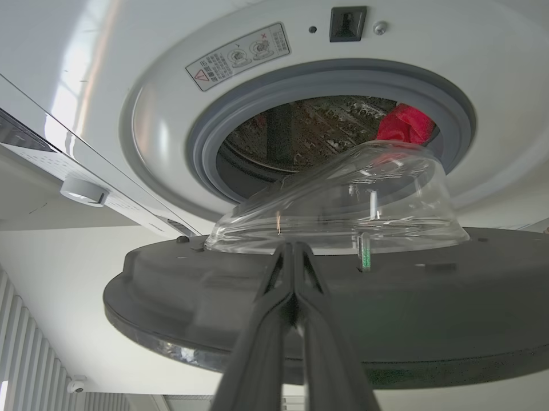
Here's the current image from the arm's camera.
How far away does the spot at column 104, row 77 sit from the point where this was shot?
8.6 in or so.
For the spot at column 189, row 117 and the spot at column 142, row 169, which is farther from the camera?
The spot at column 142, row 169 is further.
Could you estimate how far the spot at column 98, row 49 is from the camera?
7.6 in or so.
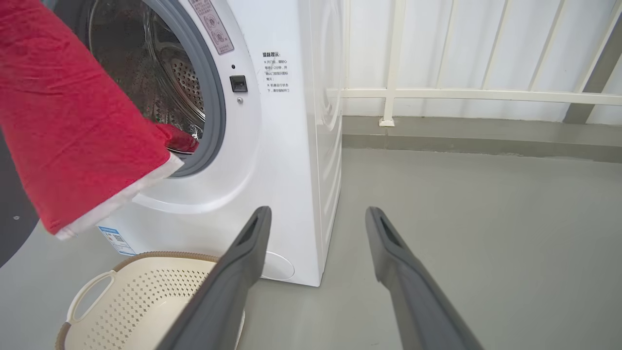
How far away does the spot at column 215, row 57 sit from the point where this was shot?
12.6 in or so.
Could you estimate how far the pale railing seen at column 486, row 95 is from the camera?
41.3 in or so.
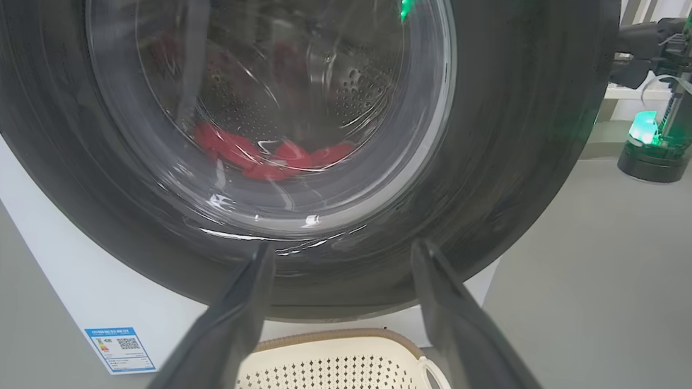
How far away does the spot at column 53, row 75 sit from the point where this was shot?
11.8 in or so.
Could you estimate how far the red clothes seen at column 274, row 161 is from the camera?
17.8 in or so.
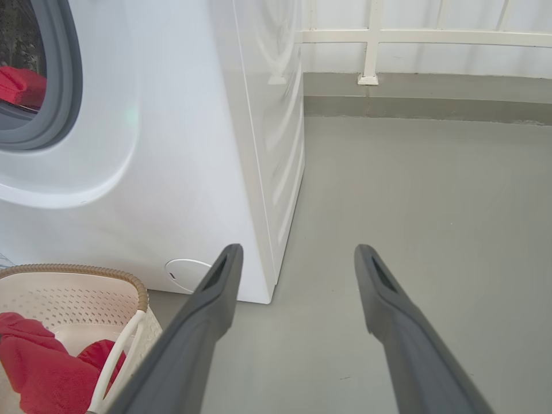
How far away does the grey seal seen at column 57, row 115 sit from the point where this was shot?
12.6 in or so.
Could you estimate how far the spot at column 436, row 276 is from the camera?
20.2 in or so.
